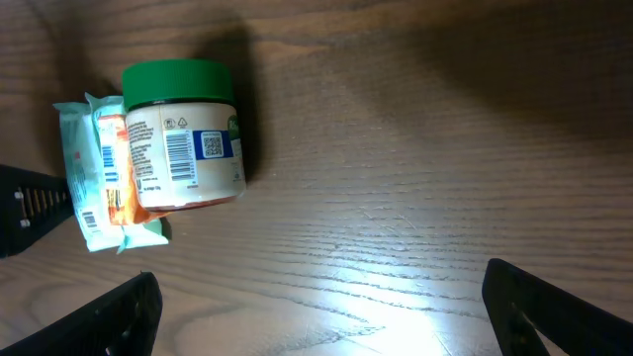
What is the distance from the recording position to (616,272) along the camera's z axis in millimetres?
162

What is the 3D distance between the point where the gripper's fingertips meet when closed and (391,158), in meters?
0.12

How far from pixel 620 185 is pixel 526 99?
0.201 feet

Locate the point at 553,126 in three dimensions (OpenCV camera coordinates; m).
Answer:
(0.125, -0.026, 0.166)

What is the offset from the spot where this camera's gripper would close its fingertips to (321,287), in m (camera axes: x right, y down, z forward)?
(0.006, 0.042, 0.129)

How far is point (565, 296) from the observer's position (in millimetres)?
69

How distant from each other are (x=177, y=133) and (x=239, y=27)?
96 millimetres

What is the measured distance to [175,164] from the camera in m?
0.18

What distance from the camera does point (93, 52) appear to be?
0.911 feet

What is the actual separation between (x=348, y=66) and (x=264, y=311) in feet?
0.61

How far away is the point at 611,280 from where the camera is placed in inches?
6.44

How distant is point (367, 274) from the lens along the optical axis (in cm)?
21.1

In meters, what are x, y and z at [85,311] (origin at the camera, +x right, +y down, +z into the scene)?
(-0.051, 0.030, 0.070)

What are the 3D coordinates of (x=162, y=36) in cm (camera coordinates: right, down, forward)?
(-11.8, -11.0, 24.9)

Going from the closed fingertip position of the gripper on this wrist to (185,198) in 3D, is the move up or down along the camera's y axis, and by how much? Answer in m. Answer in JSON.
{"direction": "up", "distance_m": 0.023}

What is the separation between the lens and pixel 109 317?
73mm

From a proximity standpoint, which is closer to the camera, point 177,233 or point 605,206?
point 605,206

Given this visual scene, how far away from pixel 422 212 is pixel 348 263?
0.06m

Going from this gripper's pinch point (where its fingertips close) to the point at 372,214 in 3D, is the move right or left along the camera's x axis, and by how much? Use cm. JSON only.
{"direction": "right", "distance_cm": 3.8}

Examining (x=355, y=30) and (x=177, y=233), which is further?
(x=177, y=233)

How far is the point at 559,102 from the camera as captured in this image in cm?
16.4

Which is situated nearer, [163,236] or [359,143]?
[359,143]

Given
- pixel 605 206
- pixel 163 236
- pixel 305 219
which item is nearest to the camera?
pixel 605 206

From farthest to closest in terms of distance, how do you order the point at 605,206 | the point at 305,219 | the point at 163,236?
1. the point at 163,236
2. the point at 305,219
3. the point at 605,206

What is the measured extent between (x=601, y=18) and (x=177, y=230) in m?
0.30

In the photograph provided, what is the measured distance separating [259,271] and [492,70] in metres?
0.20

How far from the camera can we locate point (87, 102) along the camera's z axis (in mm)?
285
